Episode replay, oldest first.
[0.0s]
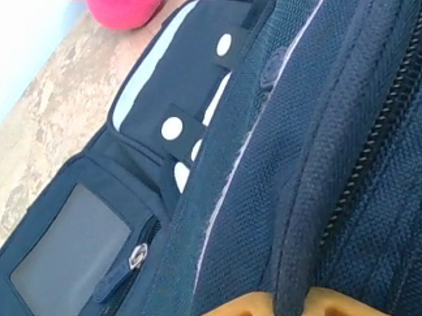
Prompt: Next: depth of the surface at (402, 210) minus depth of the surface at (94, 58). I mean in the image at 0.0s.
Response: -483 mm

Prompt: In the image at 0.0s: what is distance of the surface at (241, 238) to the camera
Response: 104 mm

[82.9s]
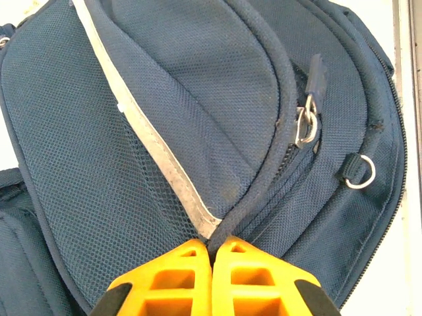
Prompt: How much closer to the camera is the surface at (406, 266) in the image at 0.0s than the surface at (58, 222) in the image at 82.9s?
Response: 20 mm

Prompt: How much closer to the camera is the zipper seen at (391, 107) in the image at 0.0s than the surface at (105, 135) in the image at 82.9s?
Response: 27 mm

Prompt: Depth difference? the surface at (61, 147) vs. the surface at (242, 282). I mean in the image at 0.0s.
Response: 416 mm

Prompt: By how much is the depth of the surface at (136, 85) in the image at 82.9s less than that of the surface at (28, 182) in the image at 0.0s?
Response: 412 mm

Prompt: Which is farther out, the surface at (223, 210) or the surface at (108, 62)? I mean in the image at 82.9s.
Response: the surface at (108, 62)

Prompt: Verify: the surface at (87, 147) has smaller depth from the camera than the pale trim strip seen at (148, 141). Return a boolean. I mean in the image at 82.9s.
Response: false

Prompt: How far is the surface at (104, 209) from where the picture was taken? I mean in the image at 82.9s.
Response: 113 mm

